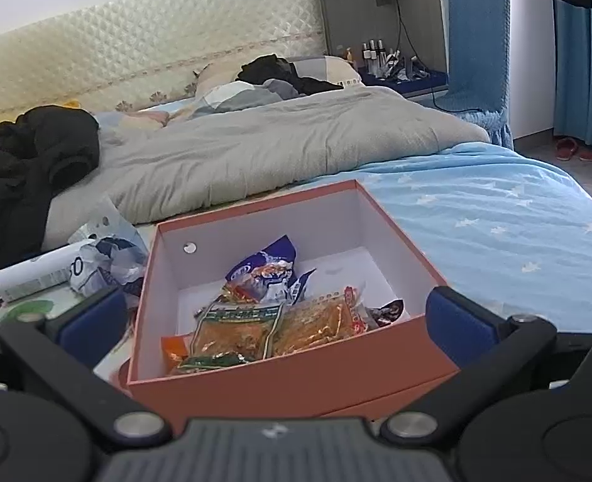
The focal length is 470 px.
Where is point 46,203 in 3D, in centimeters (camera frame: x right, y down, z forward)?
(-52.6, -6.7, 88.4)

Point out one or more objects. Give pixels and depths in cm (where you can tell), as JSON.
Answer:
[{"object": "orange-and-green packet", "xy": [231, 331], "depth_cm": 51.4}, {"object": "orange box", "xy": [269, 387], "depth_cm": 38.1}, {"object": "white tube", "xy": [37, 271], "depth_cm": 71.9}, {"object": "blue-and-white packet", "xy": [266, 265], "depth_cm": 67.0}, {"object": "crumpled clear plastic bag", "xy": [109, 258]}]

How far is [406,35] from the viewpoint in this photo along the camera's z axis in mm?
2074

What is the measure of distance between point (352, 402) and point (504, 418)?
1.218 feet

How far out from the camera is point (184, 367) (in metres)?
0.465

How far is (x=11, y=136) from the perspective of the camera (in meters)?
0.990

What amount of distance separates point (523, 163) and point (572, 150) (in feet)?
5.140

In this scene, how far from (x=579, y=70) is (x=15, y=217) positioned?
2.412 m

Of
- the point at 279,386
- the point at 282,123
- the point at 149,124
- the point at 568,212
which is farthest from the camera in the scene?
the point at 149,124

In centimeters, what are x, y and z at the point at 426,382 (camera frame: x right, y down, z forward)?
(12.3, 13.6, 41.7)

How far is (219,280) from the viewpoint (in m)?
0.707

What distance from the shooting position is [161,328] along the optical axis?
536mm

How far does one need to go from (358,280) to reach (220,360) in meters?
0.256

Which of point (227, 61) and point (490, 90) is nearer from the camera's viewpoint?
point (490, 90)

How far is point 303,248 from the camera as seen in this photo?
708 mm

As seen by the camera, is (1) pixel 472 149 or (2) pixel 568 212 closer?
(2) pixel 568 212

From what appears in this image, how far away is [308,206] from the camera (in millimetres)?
680

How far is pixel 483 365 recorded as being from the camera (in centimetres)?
7.5
